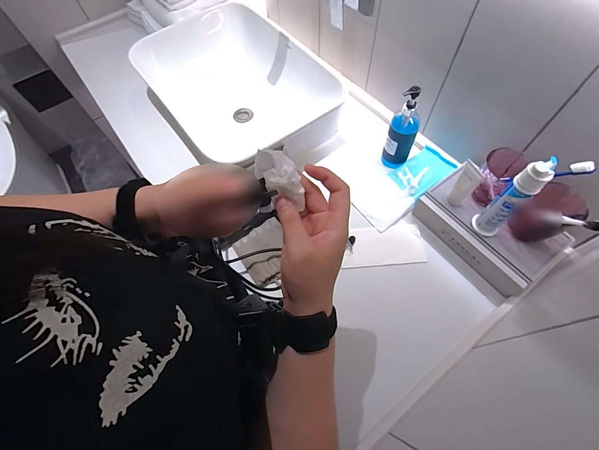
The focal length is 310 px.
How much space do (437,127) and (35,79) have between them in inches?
55.60

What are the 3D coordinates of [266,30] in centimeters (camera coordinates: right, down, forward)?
(-9.1, -54.3, 86.0)

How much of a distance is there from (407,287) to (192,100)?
2.820ft

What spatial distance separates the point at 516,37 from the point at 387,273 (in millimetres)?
456

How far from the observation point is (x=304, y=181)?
1.002ft

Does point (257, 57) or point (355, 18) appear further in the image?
point (257, 57)

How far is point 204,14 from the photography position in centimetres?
92.9

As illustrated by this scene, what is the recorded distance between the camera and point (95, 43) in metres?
1.115

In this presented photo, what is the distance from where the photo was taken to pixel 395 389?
530 millimetres

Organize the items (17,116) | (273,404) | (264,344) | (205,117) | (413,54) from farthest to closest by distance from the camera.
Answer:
(17,116) → (205,117) → (413,54) → (264,344) → (273,404)

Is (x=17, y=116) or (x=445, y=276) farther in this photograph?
(x=17, y=116)

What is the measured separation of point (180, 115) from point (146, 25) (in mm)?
397

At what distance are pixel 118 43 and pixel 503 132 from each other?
50.24 inches

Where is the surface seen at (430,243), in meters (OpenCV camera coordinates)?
(0.276, 0.040, 0.650)

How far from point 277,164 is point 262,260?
38.5cm

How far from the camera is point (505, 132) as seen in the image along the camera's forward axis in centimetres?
61.4

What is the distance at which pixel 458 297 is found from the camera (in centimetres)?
60.0

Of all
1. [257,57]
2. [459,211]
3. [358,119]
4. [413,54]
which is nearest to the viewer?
[459,211]

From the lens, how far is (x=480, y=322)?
0.571 m

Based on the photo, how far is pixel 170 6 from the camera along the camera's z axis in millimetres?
952

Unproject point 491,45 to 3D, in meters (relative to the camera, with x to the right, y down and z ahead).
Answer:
(0.327, -0.306, 0.525)

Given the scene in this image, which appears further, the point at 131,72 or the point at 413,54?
the point at 131,72

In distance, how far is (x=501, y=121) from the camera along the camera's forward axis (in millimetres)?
606
